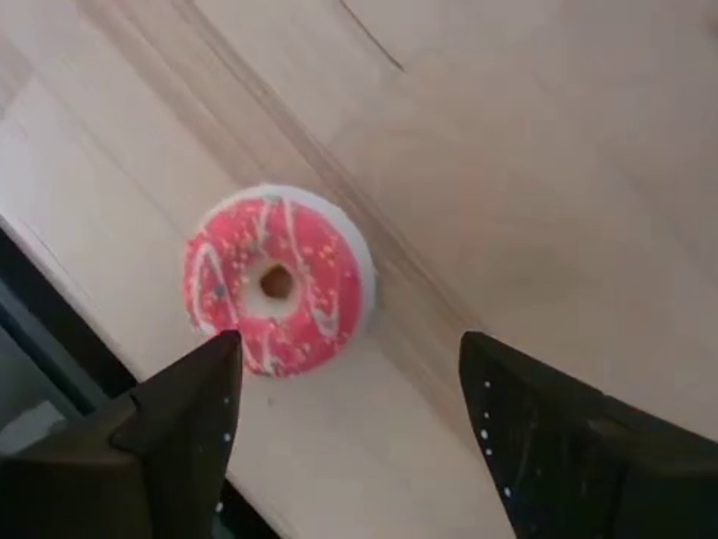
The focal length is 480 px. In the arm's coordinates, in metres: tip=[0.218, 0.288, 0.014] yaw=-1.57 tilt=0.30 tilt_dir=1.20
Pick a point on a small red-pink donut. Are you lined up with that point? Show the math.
Small red-pink donut: pixel (277, 229)
Where the gripper would land: (371, 325)
Offset right in the image ≈ -0.019 m
Offset up in the image ≈ 0.026 m
Image right, in the arm's axes = (cos(yaw), sin(yaw)) = (cos(-1.57), sin(-1.57)) = (0.001, -1.000)
Image up, in the arm's axes = (-sin(yaw), cos(yaw)) = (1.000, 0.001)
Move = offset right × image right + offset up × image up = -0.019 × (0.001, -1.000) + 0.026 × (1.000, 0.001) = (0.026, 0.019) m
Goal = tip + move = (0.218, 0.288) + (0.026, 0.019) = (0.244, 0.307) m
Distance to move = √(0.026² + 0.019²) = 0.032 m
Lined up (within 0.02 m)? 0.032 ≥ 0.02, so no
